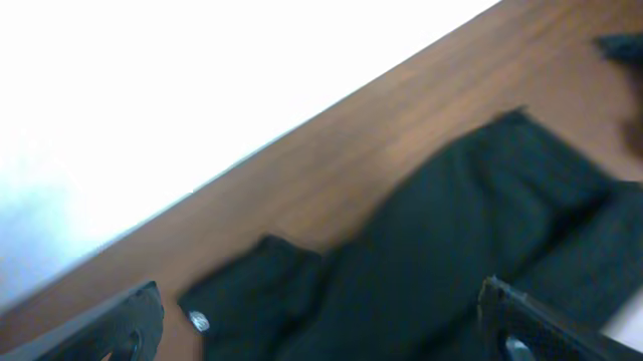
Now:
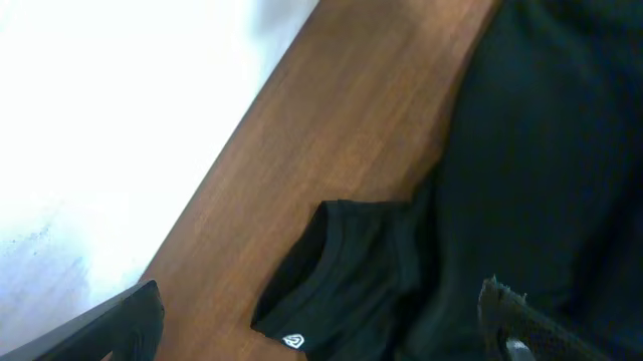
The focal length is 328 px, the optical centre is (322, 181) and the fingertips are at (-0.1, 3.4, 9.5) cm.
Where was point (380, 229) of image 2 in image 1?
[295, 265]
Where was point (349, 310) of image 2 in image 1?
[249, 314]
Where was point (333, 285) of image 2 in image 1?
[246, 290]
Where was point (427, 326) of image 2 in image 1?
[295, 346]
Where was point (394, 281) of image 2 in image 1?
[289, 303]
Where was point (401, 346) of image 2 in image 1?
[271, 358]
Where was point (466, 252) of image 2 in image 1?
[344, 304]
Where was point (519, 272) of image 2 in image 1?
[373, 335]
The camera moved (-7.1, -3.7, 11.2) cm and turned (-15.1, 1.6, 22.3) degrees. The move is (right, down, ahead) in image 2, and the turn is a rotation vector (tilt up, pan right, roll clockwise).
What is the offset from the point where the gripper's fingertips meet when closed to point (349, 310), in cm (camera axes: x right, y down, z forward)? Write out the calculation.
Match in image 1: (249, 314)
Lens distortion: small
Without the rotation = (249, 314) rotated by (15.1, -1.6, -22.3) degrees = (282, 241)
Shift in y = 241 - 310 = -69 px
Pixels from centre = 241 - 181 = 60 px
Depth = (focal length × move down - pixels from centre × move ahead) / shift = (328 × (-3.7) - 60 × 11.2) / (-69) = (-1213.6 - 672) / (-69) = -1885.6 / (-69) = 27.3 cm
Right of the camera = (x - centre x) × depth / focal length = (349 - 322) × 27.3 / 328 = 2.2 cm
Down from the camera = (y - centre y) × depth / focal length = (310 - 181) × 27.3 / 328 = 10.7 cm
Offset = (right, down, depth) - fingertips = (2.2, 10.7, 27.3) - (-0.1, 3.4, 9.5) = (2.3, 7.3, 17.8) cm
If I closed now, would that point be between the fingertips? no
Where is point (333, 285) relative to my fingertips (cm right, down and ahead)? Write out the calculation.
Match in image 1: (246, 290)
Lens distortion: small
Without the rotation = (246, 290) rotated by (15.1, -1.6, -22.3) degrees = (270, 223)
Shift in x = 270 - 333 = -63 px
Pixels from centre = 270 - 322 = -52 px
Depth = (focal length × move right - pixels from centre × move ahead) / shift = (328 × (-7.1) - (-52) × 11.2) / (-63) = (-2328.8 - (-582.4)) / (-63) = -1746.4 / (-63) = 27.7 cm
Right of the camera = (x - centre x) × depth / focal length = (333 - 322) × 27.7 / 328 = 0.9 cm
Down from the camera = (y - centre y) × depth / focal length = (285 - 181) × 27.7 / 328 = 8.8 cm
Offset = (right, down, depth) - fingertips = (0.9, 8.8, 27.7) - (-0.1, 3.4, 9.5) = (1.0, 5.4, 18.2) cm
If I closed now, would that point be between the fingertips? no
